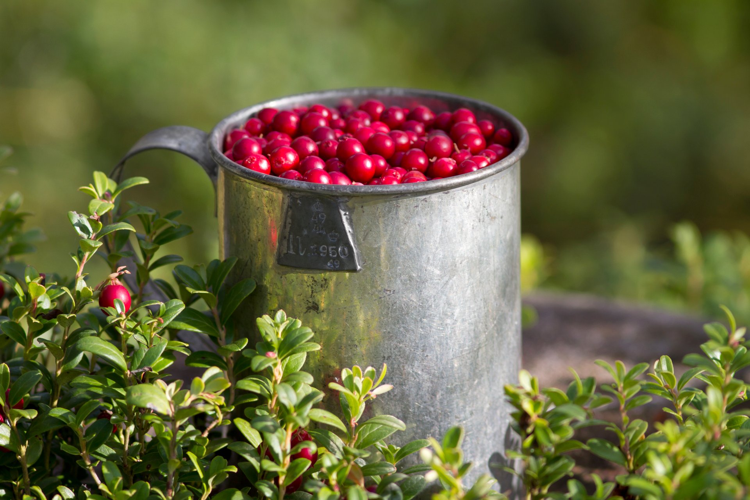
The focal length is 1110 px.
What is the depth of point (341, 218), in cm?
28.3
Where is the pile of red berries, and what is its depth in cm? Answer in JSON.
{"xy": [366, 144], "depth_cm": 31.5}
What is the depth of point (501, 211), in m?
0.30
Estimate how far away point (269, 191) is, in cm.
29.1
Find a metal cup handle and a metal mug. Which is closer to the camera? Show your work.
Metal cup handle: at (175, 143), depth ≈ 32.0 cm
Metal mug: at (385, 270), depth ≈ 28.8 cm
Comparison: 28.8 < 32.0
Closer to the camera: metal mug
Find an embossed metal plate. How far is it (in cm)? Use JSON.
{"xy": [318, 235], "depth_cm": 28.6}
